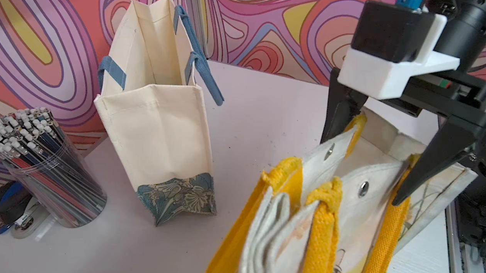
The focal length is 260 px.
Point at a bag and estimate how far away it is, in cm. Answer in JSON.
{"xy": [149, 104], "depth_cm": 31.2}
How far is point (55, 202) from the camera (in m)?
0.408
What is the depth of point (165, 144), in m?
0.351
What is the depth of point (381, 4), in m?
0.144
